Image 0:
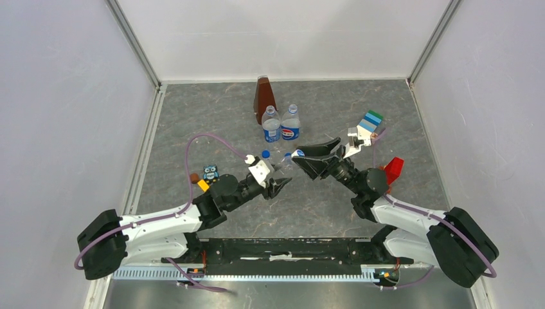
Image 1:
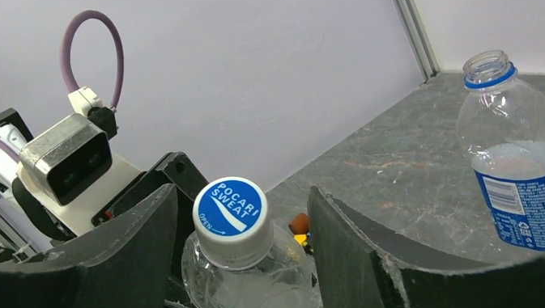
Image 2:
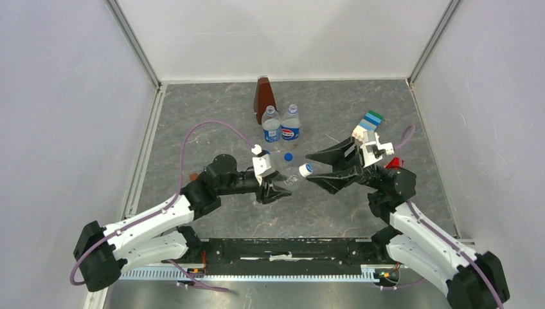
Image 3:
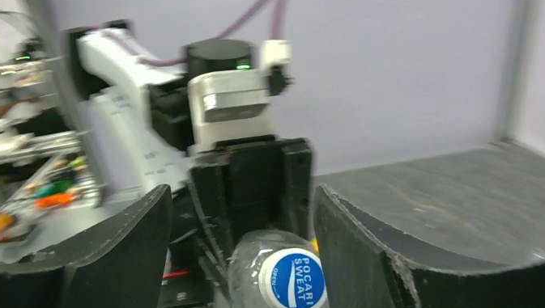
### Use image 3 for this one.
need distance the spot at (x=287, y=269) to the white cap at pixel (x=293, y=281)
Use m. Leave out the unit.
0.005

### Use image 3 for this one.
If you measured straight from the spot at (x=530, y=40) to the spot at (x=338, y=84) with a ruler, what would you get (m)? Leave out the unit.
0.411

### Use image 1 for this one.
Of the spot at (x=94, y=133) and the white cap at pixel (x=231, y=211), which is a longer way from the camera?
spot at (x=94, y=133)

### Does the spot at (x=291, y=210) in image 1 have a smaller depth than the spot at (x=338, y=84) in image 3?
yes

